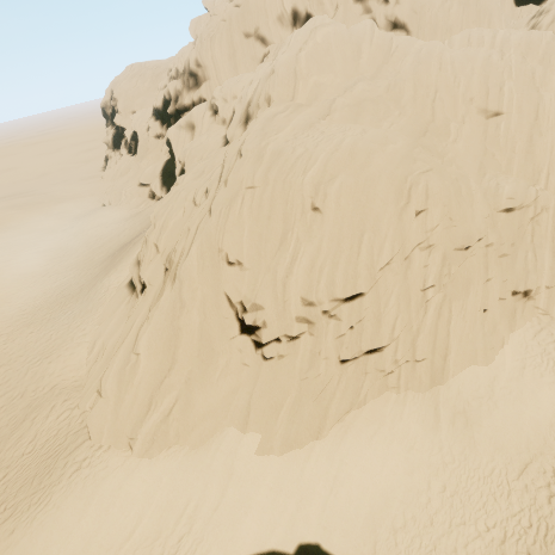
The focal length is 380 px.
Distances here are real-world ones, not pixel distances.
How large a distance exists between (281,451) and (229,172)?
37.9 feet

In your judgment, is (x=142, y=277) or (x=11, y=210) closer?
(x=142, y=277)

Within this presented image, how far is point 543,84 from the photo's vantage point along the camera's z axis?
21.9 m

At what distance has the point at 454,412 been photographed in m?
15.8

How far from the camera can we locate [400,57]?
23588 millimetres

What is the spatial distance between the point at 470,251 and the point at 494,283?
2741 millimetres

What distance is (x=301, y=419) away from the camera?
48.9 ft

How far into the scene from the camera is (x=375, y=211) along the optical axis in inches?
552

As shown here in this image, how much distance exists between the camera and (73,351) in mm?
21992

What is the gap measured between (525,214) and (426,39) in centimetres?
1989

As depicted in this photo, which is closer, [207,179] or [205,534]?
[205,534]

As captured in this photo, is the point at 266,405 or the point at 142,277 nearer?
the point at 266,405

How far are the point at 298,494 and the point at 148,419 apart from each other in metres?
6.29

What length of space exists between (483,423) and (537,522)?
11.4 ft

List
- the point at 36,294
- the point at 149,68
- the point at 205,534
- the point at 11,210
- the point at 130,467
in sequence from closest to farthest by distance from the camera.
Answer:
the point at 205,534, the point at 130,467, the point at 36,294, the point at 11,210, the point at 149,68

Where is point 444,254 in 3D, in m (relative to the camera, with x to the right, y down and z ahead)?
(7.58, -1.04, 16.57)

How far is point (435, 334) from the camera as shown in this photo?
16981 millimetres

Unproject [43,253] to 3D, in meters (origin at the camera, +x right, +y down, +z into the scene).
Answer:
(-20.11, -2.23, 35.27)

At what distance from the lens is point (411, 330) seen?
16.4m

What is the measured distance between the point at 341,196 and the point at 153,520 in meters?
13.2

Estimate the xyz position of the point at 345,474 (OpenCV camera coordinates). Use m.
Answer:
(2.56, 7.17, 14.38)

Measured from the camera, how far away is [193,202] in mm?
19983

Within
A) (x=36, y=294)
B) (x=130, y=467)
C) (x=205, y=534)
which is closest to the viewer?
(x=205, y=534)
